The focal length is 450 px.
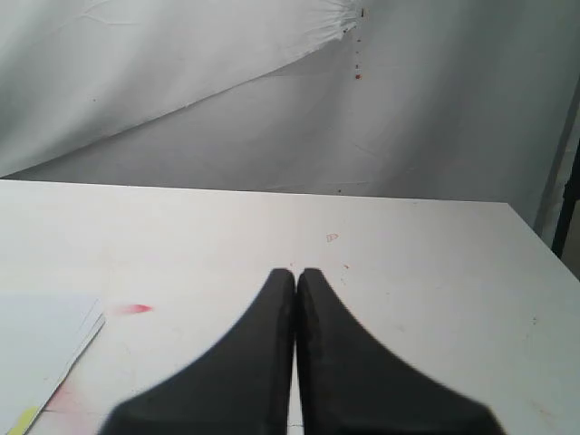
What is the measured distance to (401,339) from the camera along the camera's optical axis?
0.412m

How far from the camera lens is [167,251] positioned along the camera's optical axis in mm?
531

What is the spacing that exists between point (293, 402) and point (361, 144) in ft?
2.183

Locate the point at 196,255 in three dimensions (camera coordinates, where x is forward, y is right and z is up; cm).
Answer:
(52.5, -10.9, -6.5)

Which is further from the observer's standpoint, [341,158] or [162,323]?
[341,158]

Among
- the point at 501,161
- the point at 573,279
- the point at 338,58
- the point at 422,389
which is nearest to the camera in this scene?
the point at 422,389

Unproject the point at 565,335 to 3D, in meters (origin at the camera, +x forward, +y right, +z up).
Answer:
(0.425, 0.261, -0.129)

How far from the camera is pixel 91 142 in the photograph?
3.067 ft

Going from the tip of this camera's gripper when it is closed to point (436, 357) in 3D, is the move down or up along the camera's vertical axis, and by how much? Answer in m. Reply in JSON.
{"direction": "down", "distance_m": 0.104}

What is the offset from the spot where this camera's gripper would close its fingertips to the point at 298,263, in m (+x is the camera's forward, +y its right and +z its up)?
(0.398, 0.009, -0.040)

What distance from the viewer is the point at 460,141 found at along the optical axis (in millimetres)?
927

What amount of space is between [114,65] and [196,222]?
44.4 cm

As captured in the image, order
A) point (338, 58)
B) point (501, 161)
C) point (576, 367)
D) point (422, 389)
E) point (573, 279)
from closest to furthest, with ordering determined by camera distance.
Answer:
point (422, 389) < point (576, 367) < point (573, 279) < point (338, 58) < point (501, 161)

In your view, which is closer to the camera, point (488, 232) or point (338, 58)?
point (488, 232)

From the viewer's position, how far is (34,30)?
32.66 inches

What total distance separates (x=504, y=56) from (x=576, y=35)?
131 mm

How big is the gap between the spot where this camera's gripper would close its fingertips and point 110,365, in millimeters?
307

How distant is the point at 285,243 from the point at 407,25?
0.519m

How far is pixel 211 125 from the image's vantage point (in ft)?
3.026

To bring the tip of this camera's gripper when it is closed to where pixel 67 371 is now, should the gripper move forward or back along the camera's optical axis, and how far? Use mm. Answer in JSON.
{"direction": "forward", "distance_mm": 238}

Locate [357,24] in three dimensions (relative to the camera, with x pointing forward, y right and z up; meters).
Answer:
(0.835, 0.127, 0.325)

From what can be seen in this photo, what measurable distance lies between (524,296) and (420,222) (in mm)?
175

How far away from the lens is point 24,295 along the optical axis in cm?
44.0

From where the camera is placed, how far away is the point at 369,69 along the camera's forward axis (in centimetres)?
86.9

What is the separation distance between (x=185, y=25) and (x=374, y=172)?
477 mm

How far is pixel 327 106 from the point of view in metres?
0.902

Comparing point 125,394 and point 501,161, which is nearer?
point 125,394
